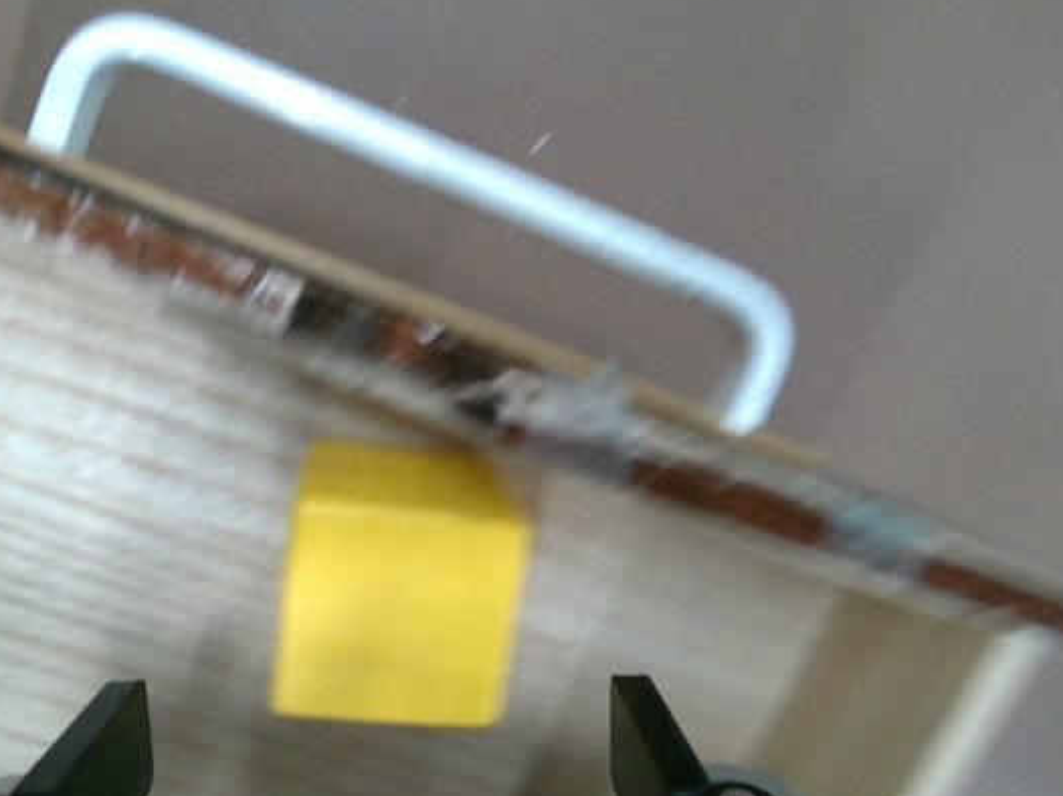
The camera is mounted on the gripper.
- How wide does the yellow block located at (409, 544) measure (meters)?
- Something like 0.043 meters.
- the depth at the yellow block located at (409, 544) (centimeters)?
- Depth: 14.2 centimeters.
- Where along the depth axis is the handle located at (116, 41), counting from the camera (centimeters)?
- The depth is 14.2 centimeters.
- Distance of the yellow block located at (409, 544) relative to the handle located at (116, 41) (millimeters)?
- About 106 millimeters, straight-line.
